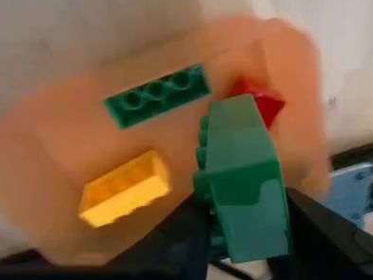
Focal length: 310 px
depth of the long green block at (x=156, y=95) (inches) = 7.4
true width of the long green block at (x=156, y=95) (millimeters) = 21
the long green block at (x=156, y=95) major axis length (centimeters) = 6.2
